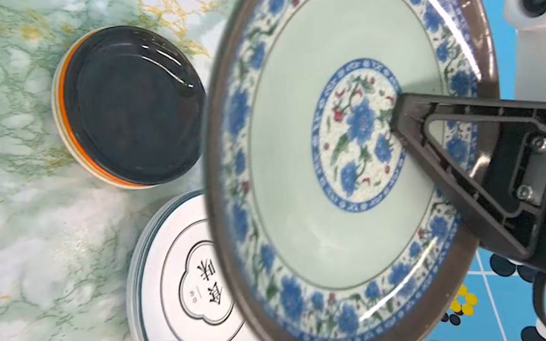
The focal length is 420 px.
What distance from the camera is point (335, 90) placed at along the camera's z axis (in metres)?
0.145

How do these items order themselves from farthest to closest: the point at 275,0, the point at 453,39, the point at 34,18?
the point at 34,18 → the point at 453,39 → the point at 275,0

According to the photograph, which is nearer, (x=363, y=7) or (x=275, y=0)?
(x=275, y=0)

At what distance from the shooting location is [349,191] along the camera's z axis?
6.16 inches

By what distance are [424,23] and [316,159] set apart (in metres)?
0.072

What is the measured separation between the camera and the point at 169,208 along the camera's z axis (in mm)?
419

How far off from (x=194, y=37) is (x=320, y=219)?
0.438 meters

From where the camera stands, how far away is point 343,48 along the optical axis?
0.473 feet

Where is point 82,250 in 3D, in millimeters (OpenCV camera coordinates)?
(-165, 62, 394)

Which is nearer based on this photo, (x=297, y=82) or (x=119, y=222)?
(x=297, y=82)

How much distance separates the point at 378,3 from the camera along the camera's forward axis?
0.487 feet

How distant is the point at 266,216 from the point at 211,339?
0.342 m

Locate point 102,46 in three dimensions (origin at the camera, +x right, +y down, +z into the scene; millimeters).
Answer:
(-158, -112, 399)

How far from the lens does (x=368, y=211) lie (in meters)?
0.164

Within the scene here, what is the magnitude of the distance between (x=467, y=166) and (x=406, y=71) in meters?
0.056

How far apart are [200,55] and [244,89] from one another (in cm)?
44.3

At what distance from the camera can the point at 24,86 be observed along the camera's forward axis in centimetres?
38.0

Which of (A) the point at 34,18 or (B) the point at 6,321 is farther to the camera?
(A) the point at 34,18

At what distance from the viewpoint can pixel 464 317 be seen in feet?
2.224

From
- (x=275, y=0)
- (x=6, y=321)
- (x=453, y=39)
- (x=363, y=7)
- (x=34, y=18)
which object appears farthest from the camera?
(x=34, y=18)

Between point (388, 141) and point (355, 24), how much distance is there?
0.046 metres

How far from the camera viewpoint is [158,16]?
49.8 cm

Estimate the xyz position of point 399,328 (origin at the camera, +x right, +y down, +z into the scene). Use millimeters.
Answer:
(50, 55, 167)
